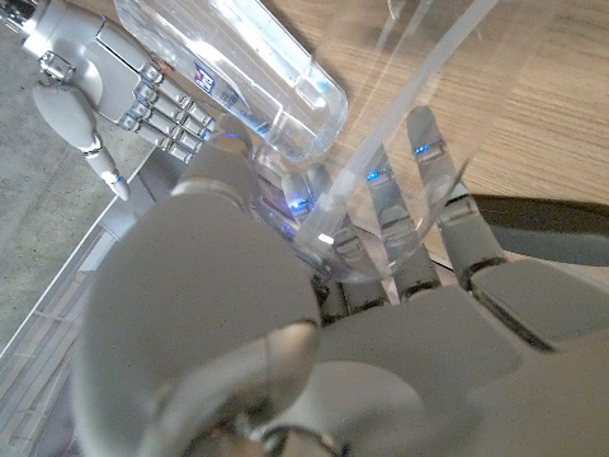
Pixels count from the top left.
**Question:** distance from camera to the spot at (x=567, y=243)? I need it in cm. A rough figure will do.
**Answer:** Depth: 23 cm.

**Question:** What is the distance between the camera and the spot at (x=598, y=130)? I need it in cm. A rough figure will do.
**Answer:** It's about 17 cm away.

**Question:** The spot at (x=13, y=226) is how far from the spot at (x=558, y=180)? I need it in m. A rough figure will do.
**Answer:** Looks like 1.04 m.

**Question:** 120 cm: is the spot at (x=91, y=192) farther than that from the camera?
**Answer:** No.

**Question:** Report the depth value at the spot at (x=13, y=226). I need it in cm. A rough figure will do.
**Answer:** 72 cm, roughly.

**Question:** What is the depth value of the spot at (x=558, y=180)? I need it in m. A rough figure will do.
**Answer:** Looks like 0.22 m.

